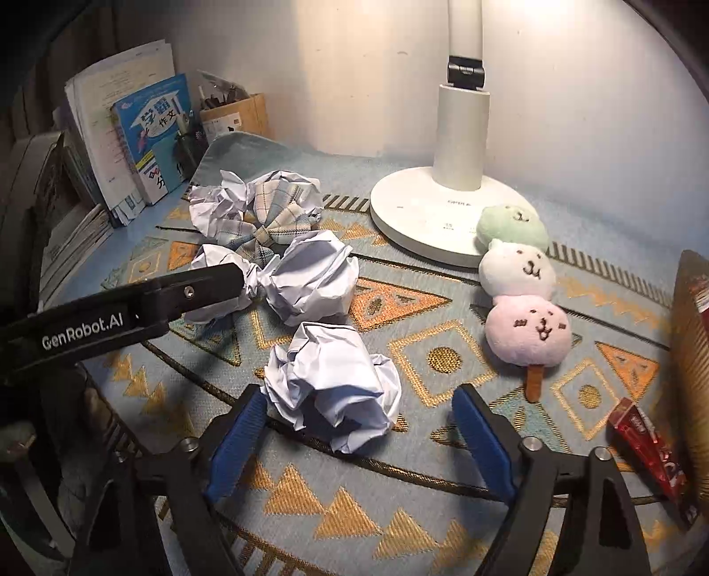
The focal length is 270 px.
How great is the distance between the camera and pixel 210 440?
0.232 ft

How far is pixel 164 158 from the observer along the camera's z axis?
1.055 feet

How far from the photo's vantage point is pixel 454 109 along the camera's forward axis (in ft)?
0.56

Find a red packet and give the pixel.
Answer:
(651, 447)

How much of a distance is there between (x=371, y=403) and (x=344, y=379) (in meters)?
0.01

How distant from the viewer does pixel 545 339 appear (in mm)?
115

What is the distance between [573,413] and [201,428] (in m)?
0.21

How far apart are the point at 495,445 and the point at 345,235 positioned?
0.19 meters

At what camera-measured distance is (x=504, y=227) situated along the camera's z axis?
148 millimetres

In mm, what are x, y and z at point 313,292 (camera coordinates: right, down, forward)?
(-21, -10, 132)

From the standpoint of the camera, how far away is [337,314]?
16.6cm

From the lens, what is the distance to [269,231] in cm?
18.3

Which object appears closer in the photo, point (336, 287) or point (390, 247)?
point (336, 287)

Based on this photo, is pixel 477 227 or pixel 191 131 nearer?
pixel 477 227

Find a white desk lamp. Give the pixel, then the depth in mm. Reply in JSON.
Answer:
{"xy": [443, 208], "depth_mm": 207}

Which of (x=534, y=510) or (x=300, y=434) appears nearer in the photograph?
(x=534, y=510)

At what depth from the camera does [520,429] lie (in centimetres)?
11.3

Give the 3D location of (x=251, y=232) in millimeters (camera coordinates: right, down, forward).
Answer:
(-81, -62, 191)

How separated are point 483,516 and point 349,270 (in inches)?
5.62
